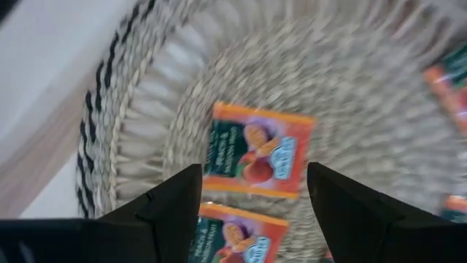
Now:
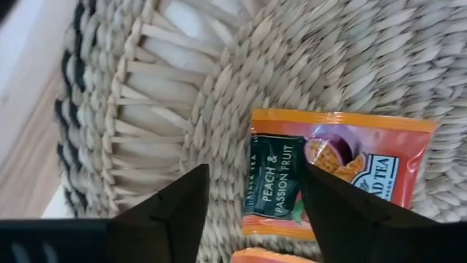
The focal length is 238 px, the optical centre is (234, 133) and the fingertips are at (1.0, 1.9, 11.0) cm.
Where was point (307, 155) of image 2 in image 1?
[245, 134]
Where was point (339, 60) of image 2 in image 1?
[263, 82]
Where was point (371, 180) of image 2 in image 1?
[282, 152]
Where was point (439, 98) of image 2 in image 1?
[318, 107]
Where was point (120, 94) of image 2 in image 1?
[132, 92]
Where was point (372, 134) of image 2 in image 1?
[282, 124]
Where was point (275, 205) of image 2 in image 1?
[225, 167]
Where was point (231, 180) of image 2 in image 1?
[199, 151]
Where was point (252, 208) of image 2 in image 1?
[211, 169]
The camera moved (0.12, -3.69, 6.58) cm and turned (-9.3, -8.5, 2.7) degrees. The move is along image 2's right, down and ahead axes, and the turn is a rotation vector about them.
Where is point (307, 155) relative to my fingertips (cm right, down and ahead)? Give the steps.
Match in image 1: (245, 134)
Lens distortion: small
With the camera's turn undone = (245, 134) rotated by (9.3, 8.5, -2.7) degrees = (280, 93)
Disparity in y = 93 − 155 = -62 px
Pixels from centre = 93 − 133 = -40 px
Depth = (focal length × move down − pixels from centre × move ahead) ÷ disparity = (238 × (-3.69) − (-40) × 6.58) ÷ (-62) = (-878.22 − (-263.2)) ÷ (-62) = -615.02 ÷ (-62) = 9.9 cm
Right of the camera = (x − centre x) × depth ÷ focal length = (307 − 234) × 9.9 ÷ 238 = 3.0 cm
Down from the camera = (y − centre y) × depth ÷ focal length = (155 − 133) × 9.9 ÷ 238 = 0.9 cm
Offset = (right, down, depth) − fingertips = (3.0, 0.9, 9.9) − (1.0, 1.9, 11.0) = (2.0, -1.0, -1.1) cm
Between the fingers? maybe
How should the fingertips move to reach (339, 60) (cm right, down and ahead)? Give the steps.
Match in image 1: (263, 82)
Lens distortion: small
With the camera's turn undone = (263, 82) rotated by (9.3, 8.5, -2.7) degrees = (299, 35)
Disparity in x = 299 − 339 = -40 px
Pixels from centre = 299 − 234 = 65 px
Depth = (focal length × move right − pixels from centre × move ahead) ÷ disparity = (238 × 0.12 − 65 × 6.58) ÷ (-40) = (28.56 − 427.7) ÷ (-40) = -399.14 ÷ (-40) = 10.0 cm
Right of the camera = (x − centre x) × depth ÷ focal length = (339 − 234) × 10.0 ÷ 238 = 4.4 cm
Down from the camera = (y − centre y) × depth ÷ focal length = (60 − 133) × 10.0 ÷ 238 = -3.1 cm
Offset = (right, down, depth) − fingertips = (4.4, -3.1, 10.0) − (1.0, 1.9, 11.0) = (3.4, -5.0, -1.0) cm
Between the fingers? no
